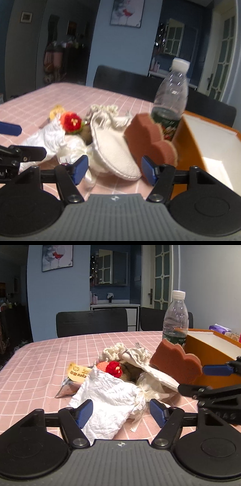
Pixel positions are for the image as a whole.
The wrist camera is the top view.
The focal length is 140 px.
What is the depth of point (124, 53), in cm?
180.2
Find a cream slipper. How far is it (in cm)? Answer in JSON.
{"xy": [114, 150], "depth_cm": 21.2}
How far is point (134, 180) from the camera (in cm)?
21.7
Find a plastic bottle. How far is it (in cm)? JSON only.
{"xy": [171, 98], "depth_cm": 22.4}
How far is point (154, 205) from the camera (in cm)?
4.8
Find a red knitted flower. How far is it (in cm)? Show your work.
Location: (71, 120)
Opposite edges: (63, 113), (79, 131)
Span in the image = √((79 − 63)² + (131 − 113)²) = 24 px
Actual span ≈ 4.3 cm
Depth = focal length × actual span ÷ span in the image = 140 × 4.3 ÷ 24 = 25.1 cm
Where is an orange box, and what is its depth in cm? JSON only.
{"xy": [210, 148], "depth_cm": 32.5}
